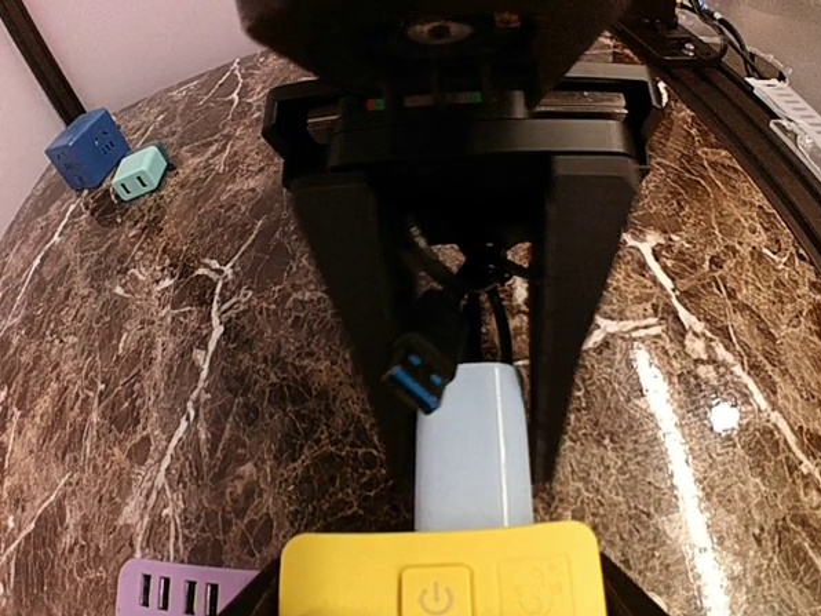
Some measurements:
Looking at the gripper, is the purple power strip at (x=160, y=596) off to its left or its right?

left

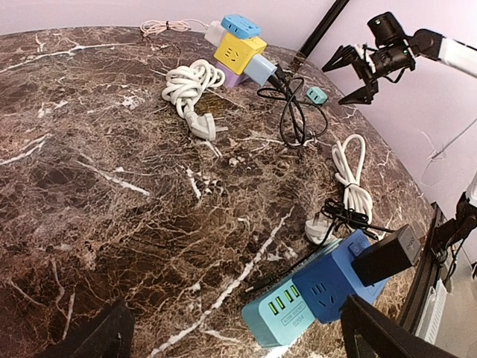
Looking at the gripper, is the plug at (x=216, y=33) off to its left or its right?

left

